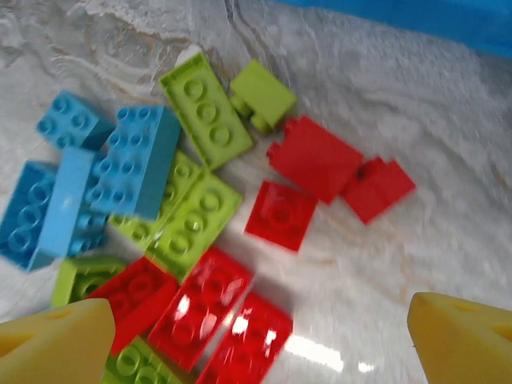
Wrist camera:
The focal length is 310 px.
**Question:** If I put my fingers on the left side of the blue brick at column 26, row 212, from the camera's view, are they between the blue brick at column 26, row 212 and the lime green brick at column 210, row 122?
**Answer:** No.

**Question:** Shove the light blue lego at column 134, row 170 toward the blue brick at column 26, row 212: does it go left or right in this picture?
**Answer:** Left.

